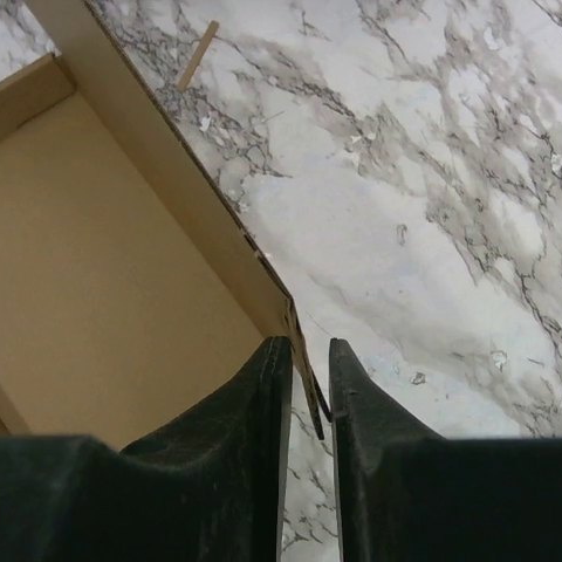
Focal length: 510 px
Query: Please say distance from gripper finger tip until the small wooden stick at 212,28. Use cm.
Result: The fingertips are 23.6 centimetres from the small wooden stick at 212,28.
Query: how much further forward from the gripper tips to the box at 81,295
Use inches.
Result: 3.3 inches along the approach axis.
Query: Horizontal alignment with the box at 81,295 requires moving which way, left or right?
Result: From what I can see, left.
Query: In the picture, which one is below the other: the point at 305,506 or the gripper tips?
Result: The point at 305,506 appears below the gripper tips in the picture.
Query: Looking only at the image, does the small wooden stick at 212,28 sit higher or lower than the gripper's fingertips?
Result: In the image, the small wooden stick at 212,28 appears higher than the gripper's fingertips.
